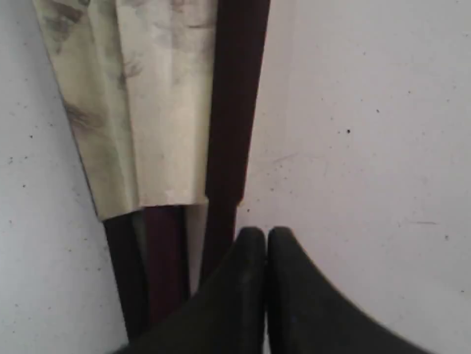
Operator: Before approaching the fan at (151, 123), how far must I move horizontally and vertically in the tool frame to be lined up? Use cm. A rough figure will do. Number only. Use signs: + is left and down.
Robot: (+4, -3)
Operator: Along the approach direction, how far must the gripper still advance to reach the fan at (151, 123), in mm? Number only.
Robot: 36
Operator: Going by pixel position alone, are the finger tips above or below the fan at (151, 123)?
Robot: below
